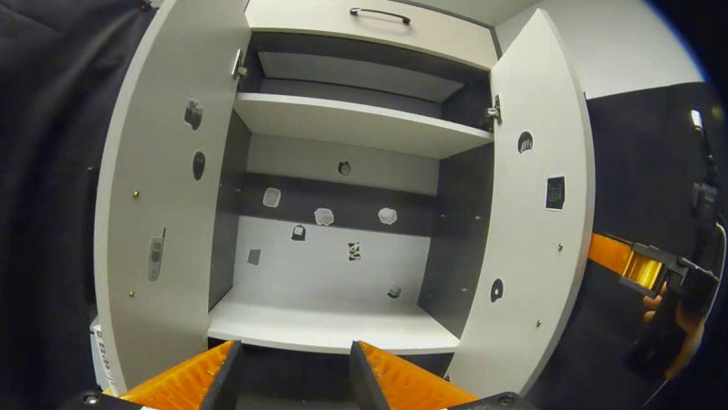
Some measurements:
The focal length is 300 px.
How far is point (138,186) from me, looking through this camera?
approx. 167 mm
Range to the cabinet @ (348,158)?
approx. 681 mm
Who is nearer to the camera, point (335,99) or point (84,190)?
point (84,190)
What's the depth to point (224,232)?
approx. 506 mm
